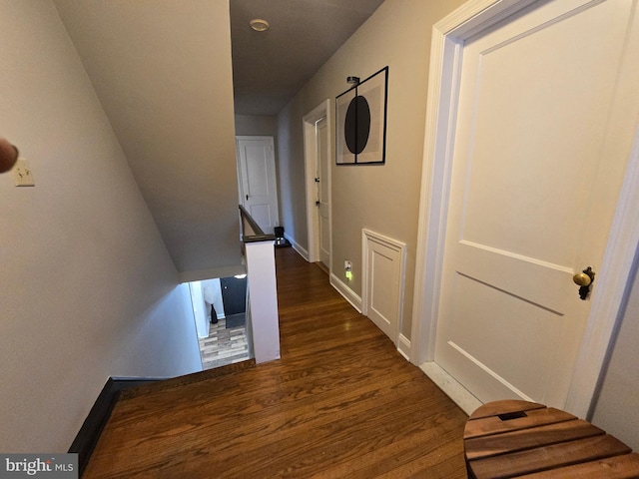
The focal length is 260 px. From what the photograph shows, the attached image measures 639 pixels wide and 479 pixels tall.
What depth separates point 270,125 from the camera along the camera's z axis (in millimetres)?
5102

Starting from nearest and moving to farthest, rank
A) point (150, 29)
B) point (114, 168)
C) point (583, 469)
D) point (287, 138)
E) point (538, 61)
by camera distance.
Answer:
point (583, 469) < point (538, 61) < point (150, 29) < point (114, 168) < point (287, 138)

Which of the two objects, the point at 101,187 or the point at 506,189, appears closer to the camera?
the point at 506,189

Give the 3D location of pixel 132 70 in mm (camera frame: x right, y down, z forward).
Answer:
(-1183, -1070, 1625)

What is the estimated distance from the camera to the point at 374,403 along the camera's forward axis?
1497 millimetres

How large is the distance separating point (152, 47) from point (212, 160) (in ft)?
2.91

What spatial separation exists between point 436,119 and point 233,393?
6.59ft

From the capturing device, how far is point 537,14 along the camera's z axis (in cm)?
102

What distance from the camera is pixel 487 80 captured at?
1.24 metres

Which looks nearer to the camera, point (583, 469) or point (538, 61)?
point (583, 469)

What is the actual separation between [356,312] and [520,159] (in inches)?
71.8

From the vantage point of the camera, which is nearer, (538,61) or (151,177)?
(538,61)

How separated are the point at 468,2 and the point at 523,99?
51cm

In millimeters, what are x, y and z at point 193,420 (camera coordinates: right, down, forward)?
(-698, 1001, 1420)

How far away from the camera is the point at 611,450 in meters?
0.72

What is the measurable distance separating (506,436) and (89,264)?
79.2 inches

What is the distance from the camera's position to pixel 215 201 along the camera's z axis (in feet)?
8.95

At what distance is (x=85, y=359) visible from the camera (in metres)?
1.31

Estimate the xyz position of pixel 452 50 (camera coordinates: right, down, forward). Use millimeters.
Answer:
(687, -975, 1324)

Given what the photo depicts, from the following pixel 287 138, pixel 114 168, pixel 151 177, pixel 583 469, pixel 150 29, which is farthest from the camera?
pixel 287 138

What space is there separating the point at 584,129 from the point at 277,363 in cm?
203

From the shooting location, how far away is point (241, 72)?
9.21 ft

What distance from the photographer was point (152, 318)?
2.37 m
